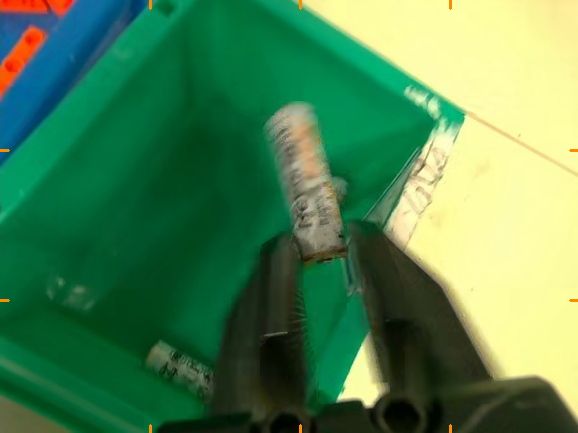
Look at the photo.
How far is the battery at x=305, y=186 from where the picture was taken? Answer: 10.4 centimetres.
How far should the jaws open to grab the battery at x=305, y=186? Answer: 1.5 centimetres.
